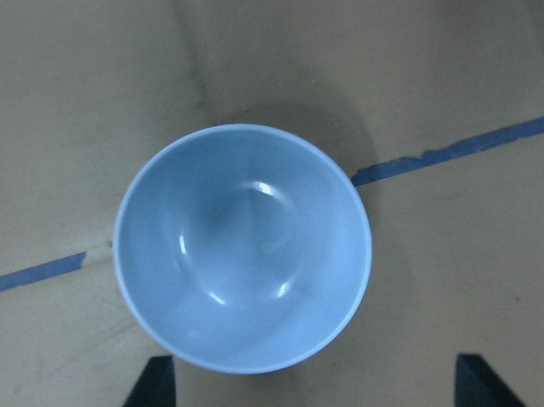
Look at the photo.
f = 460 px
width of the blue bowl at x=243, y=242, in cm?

about 13.3 centimetres

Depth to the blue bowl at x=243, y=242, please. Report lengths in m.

about 0.288 metres

